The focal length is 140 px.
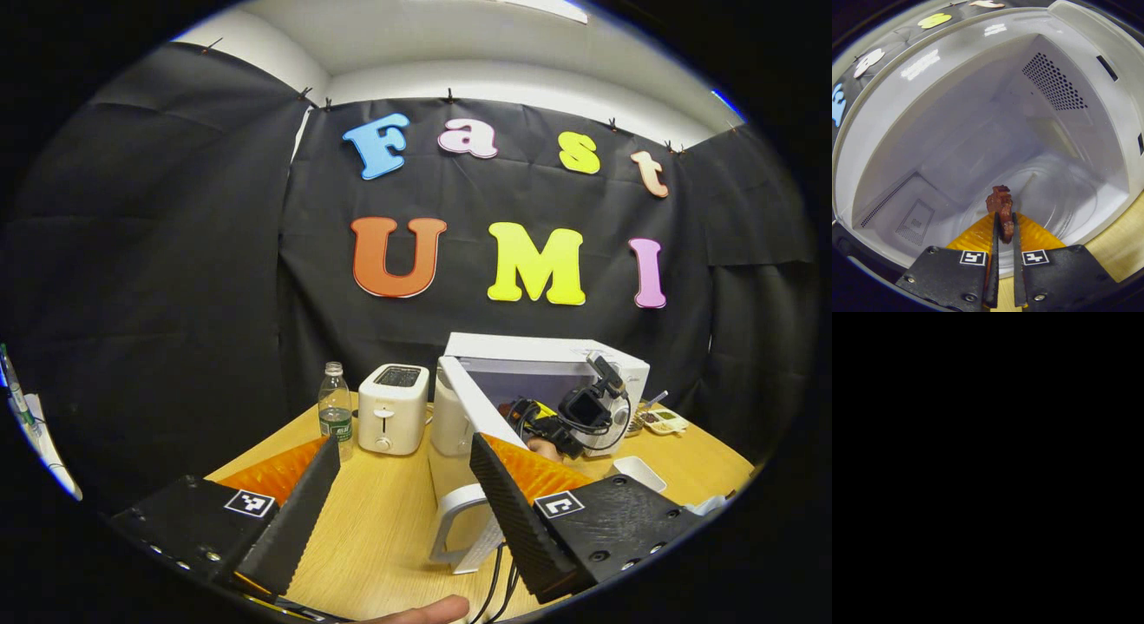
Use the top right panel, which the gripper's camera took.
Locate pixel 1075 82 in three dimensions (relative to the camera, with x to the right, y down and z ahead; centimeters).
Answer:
(5.8, -5.8, 6.7)

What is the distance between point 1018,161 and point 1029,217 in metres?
0.166

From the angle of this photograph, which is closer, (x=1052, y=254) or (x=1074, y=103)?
(x=1052, y=254)

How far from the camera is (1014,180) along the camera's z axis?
0.292m

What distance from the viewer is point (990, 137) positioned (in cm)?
32.1

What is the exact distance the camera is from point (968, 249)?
0.073m

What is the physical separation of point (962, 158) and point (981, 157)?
0.145 ft

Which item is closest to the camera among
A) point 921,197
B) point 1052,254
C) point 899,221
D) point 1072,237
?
point 1052,254

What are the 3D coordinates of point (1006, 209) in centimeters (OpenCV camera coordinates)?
(1.8, 6.4, 13.4)

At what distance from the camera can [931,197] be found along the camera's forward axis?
301 mm

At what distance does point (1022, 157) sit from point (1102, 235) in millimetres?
261

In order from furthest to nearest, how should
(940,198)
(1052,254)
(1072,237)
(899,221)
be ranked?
(940,198), (899,221), (1072,237), (1052,254)

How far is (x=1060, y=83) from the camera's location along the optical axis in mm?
81

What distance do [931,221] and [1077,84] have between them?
1.080 ft

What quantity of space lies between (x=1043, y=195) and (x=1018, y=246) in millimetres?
150

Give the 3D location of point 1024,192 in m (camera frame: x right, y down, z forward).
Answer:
(0.068, 0.077, 0.243)

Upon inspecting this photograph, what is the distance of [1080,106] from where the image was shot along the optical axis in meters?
0.083

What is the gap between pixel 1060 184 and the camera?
0.196 metres

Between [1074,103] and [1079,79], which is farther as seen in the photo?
[1074,103]

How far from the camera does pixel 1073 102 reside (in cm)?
8.7

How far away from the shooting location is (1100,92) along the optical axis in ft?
0.186

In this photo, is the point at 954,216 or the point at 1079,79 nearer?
the point at 1079,79

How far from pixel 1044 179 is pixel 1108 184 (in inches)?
4.81
